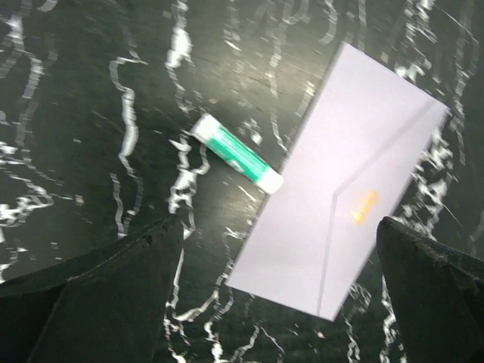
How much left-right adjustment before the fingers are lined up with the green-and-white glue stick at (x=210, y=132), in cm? left: 4.9 cm
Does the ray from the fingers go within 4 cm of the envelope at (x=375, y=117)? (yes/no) no
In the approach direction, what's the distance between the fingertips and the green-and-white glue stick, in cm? about 9.3 cm
